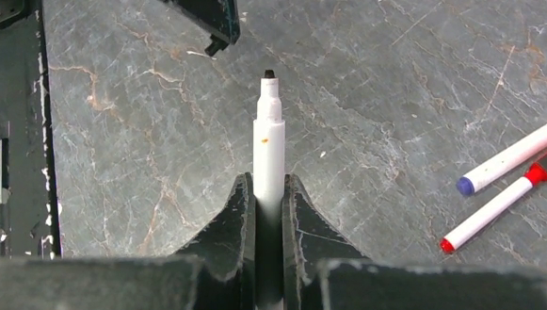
Between the white pen at <268, 136> and the point at <213, 123>, the nearer to the camera turns out to be the white pen at <268, 136>.
Measured from the camera, the point at <414, 19> is 339 mm away.
Looking through the camera, the point at <428, 201> is about 279 mm away.
For the point at <59, 117> versus the point at <328, 142>, the deeper object is the point at <59, 117>.
The point at <19, 100> sits 411 mm from the camera.
The estimated depth of the point at <82, 85> from the camera is 400 mm.
The estimated distance from the point at <428, 201> to the white pen at <268, 136> is 202 mm.
